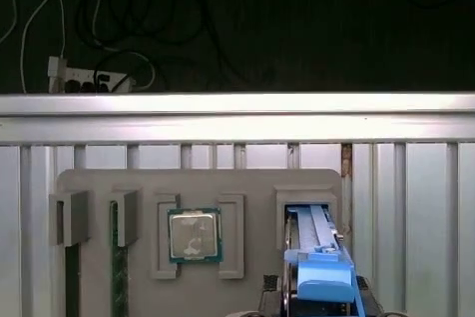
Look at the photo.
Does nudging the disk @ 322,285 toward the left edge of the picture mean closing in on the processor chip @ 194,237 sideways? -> Yes.
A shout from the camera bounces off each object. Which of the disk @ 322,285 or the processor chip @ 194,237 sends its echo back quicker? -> The disk.
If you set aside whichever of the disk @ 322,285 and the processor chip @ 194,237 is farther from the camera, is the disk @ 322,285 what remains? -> Yes.
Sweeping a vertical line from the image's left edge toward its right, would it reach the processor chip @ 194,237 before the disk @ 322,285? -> Yes.
